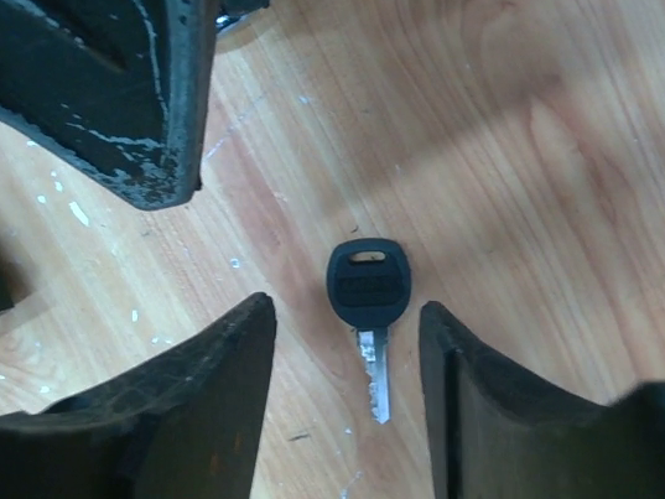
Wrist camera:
i need the depth for the key at (369, 287)
(Unit: centimeters) Leave out the unit. -> 16.8
i need the depth for the surface at (530, 181)
(Unit: centimeters) Leave out the unit. -> 16.0
i need the depth for the surface at (578, 318)
(Unit: centimeters) Leave out the unit. -> 16.6
i need the depth for the surface at (295, 172)
(Unit: centimeters) Leave out the unit. -> 16.8
i need the depth for the surface at (562, 56)
(Unit: centimeters) Leave out the unit. -> 15.2
i need the depth for the surface at (176, 136)
(Unit: centimeters) Leave out the unit. -> 8.2
